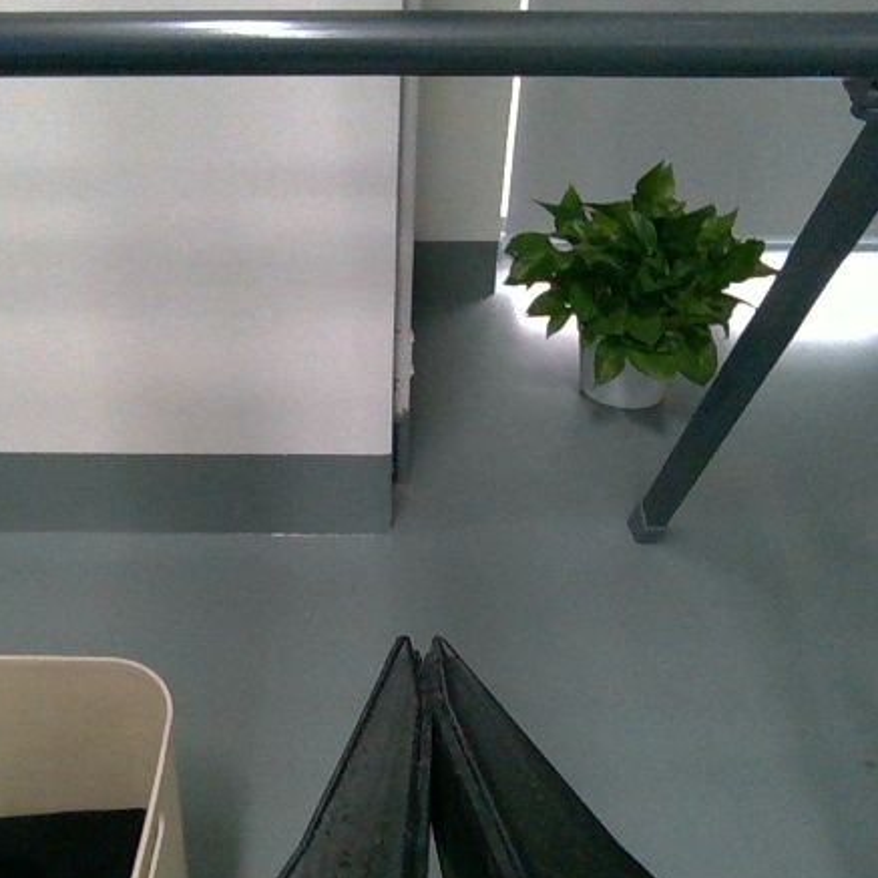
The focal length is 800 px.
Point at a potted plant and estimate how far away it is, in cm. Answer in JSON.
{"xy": [641, 268], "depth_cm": 120.1}
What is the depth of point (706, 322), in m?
1.215
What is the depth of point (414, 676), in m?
0.088
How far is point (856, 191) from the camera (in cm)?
56.7
